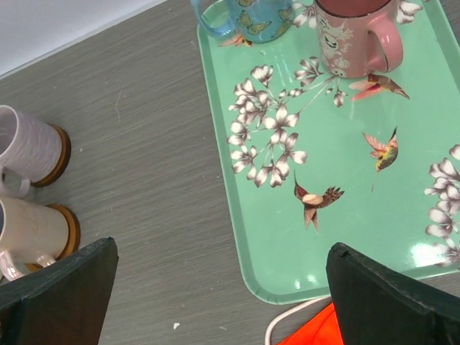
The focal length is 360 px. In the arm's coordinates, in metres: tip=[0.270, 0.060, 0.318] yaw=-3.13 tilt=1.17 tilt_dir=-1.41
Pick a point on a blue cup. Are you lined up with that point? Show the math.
Blue cup: pixel (259, 17)
Where the gripper would land if it went straight down: (307, 285)
Offset right in the image ≈ -0.032 m
Offset up in the image ≈ 0.333 m
Image right, in the arm's axes = (cos(yaw), sin(yaw)) = (cos(-3.13), sin(-3.13)) = (-1.000, -0.012)
Image up, in the arm's axes = (-sin(yaw), cos(yaw)) = (0.012, -1.000)
Move = offset right × image right + offset up × image up = -0.032 × (-1.000, -0.012) + 0.333 × (0.012, -1.000) = (0.036, -0.333) m
Goal = tip + move = (0.270, 0.060) + (0.036, -0.333) = (0.306, -0.273) m
Distance to move = √(0.036² + (-0.333)²) = 0.335 m
Lined up (within 0.02 m)? 0.335 ≥ 0.02, so no
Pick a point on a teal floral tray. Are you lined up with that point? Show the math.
Teal floral tray: pixel (424, 206)
Where the gripper would land if it went straight down: (307, 285)
Offset right in the image ≈ 0.135 m
Offset up in the image ≈ 0.082 m
Image right, in the arm's axes = (cos(yaw), sin(yaw)) = (cos(-3.13), sin(-3.13)) = (-1.000, -0.012)
Image up, in the arm's axes = (-sin(yaw), cos(yaw)) = (0.012, -1.000)
Move = offset right × image right + offset up × image up = 0.135 × (-1.000, -0.012) + 0.082 × (0.012, -1.000) = (-0.134, -0.084) m
Goal = tip + move = (0.270, 0.060) + (-0.134, -0.084) = (0.136, -0.024) m
Distance to move = √((-0.134)² + (-0.084)²) = 0.158 m
Lined up (within 0.02 m)? 0.158 ≥ 0.02, so no
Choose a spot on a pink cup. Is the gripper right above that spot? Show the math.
Pink cup: pixel (360, 39)
Where the gripper would land if it went straight down: (307, 285)
Offset right in the image ≈ 0.082 m
Offset up in the image ≈ 0.248 m
Image right, in the arm's axes = (cos(yaw), sin(yaw)) = (cos(-3.13), sin(-3.13)) = (-1.000, -0.012)
Image up, in the arm's axes = (-sin(yaw), cos(yaw)) = (0.012, -1.000)
Move = offset right × image right + offset up × image up = 0.082 × (-1.000, -0.012) + 0.248 × (0.012, -1.000) = (-0.079, -0.249) m
Goal = tip + move = (0.270, 0.060) + (-0.079, -0.249) = (0.191, -0.189) m
Distance to move = √((-0.079)² + (-0.249)²) = 0.261 m
Lined up (within 0.02 m)? 0.261 ≥ 0.02, so no
